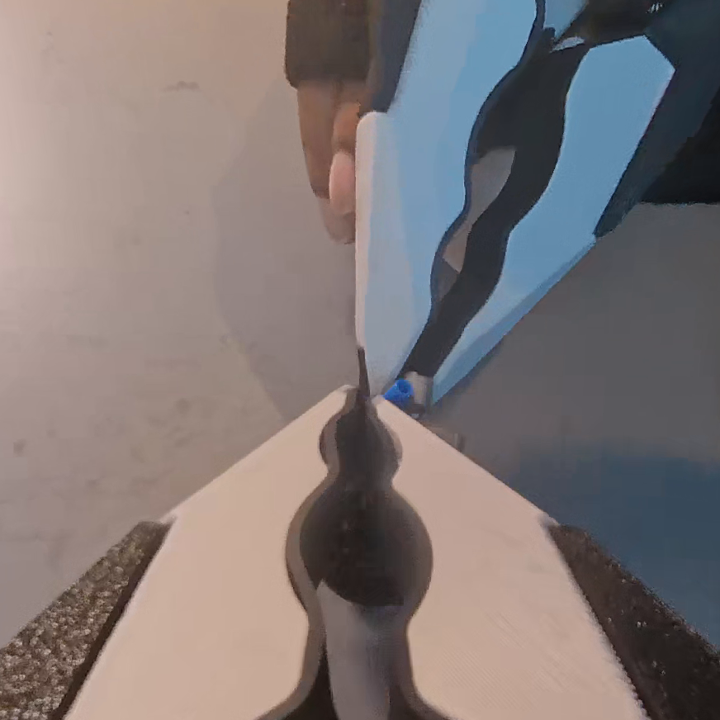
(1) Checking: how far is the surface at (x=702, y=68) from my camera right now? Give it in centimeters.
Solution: 16.8 cm
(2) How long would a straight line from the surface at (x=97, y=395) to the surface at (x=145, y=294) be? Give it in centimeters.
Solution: 3.5 cm
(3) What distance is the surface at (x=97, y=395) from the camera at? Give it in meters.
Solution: 0.178 m
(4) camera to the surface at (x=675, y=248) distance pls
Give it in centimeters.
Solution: 27.7 cm
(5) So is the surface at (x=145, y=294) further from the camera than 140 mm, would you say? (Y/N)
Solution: Y
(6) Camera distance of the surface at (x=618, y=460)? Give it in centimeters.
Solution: 21.3 cm
